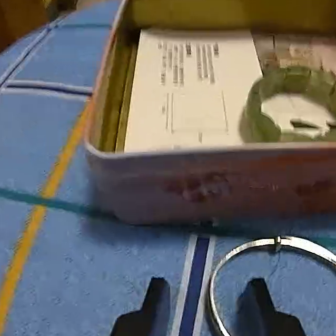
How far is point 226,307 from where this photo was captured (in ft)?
0.385

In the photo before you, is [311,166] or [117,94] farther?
[117,94]

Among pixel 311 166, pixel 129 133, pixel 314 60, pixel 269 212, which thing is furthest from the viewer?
pixel 314 60

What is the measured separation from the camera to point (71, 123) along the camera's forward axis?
0.605ft

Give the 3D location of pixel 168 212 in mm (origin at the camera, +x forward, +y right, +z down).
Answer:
(134, 0, 19)

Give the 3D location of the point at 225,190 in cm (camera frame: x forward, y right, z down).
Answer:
(12.2, 2.2, 0.9)

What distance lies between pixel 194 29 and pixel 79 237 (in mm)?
171

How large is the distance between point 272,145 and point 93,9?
23.9 centimetres

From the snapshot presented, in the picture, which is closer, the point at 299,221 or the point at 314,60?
the point at 299,221

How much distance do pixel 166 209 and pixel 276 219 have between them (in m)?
0.050

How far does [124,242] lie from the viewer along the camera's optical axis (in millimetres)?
139

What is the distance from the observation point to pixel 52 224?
146 millimetres

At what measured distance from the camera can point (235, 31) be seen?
227 millimetres

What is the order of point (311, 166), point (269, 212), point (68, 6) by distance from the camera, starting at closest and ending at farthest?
point (311, 166)
point (269, 212)
point (68, 6)

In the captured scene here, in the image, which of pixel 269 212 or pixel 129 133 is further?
pixel 129 133

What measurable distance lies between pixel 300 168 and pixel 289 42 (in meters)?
0.149

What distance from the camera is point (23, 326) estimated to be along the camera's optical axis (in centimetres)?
11.6

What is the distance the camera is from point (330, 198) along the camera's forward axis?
0.411 ft

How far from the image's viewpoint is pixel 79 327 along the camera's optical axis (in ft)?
0.381

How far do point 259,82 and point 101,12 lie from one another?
17.0 centimetres

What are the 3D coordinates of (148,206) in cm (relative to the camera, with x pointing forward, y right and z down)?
(13.2, -0.8, 1.6)

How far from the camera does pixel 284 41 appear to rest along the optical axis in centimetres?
21.9

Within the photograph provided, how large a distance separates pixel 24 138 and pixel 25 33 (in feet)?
3.473
